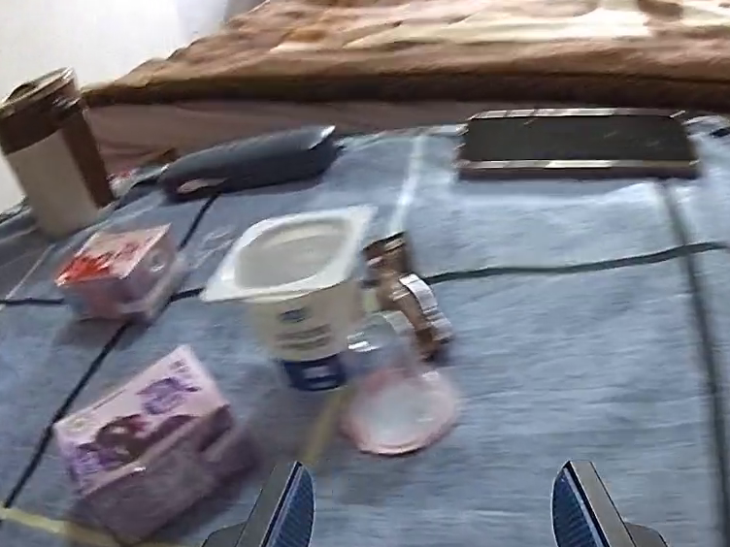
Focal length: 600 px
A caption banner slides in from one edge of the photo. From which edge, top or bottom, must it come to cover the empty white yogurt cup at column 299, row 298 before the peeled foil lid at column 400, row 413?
top
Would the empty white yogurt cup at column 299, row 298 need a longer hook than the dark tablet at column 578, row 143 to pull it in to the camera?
no
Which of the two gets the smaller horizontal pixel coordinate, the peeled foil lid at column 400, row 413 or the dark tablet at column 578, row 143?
the peeled foil lid
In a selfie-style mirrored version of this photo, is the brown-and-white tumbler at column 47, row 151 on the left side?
no
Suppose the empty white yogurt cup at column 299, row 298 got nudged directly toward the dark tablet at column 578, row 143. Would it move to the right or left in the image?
right
